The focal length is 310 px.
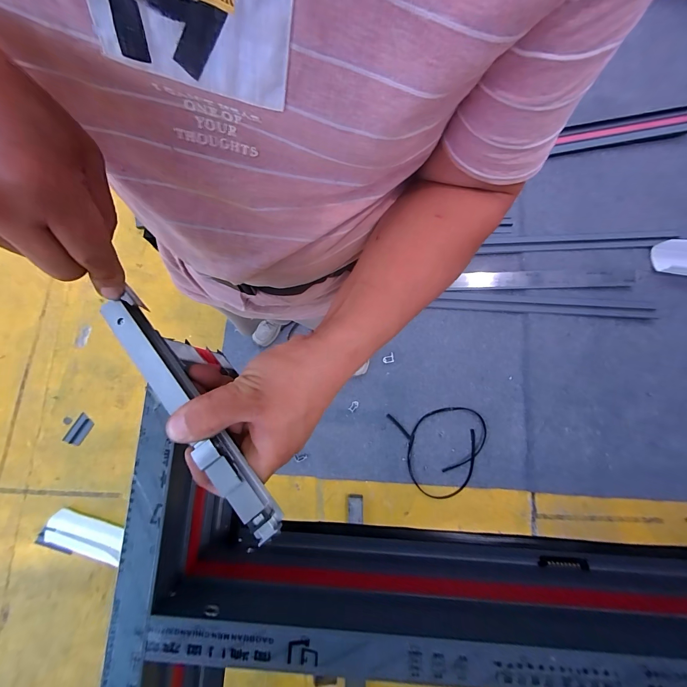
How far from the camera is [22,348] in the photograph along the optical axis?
1.364m

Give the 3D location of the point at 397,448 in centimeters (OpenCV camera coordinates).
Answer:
(22.1, 42.6, 124.6)

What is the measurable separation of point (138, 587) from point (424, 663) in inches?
7.42

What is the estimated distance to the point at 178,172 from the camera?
0.730 feet

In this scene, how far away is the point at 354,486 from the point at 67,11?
1339 millimetres

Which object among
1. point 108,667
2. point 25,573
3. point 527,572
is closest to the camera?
point 108,667

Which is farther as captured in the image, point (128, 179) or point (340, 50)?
point (128, 179)

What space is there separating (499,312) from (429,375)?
1.367 ft

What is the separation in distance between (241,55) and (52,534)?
1689 millimetres

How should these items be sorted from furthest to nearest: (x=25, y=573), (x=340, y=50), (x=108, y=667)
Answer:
(x=25, y=573)
(x=108, y=667)
(x=340, y=50)

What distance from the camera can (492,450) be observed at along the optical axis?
1247mm

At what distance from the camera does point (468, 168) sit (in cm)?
24.1

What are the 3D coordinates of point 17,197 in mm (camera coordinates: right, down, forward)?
(-154, -69, 145)

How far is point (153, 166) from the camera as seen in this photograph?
0.727 feet

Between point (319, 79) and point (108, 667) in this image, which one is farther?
point (108, 667)

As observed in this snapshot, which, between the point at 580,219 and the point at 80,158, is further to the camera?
the point at 580,219

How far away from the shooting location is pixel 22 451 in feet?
4.106

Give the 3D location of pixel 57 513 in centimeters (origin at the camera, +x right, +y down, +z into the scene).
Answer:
(-110.5, 65.5, 118.7)

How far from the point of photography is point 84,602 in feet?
3.866

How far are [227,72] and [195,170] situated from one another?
2.97 inches

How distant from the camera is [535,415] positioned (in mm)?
1254

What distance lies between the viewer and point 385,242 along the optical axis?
0.864 feet

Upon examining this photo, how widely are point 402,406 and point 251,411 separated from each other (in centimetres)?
114.7
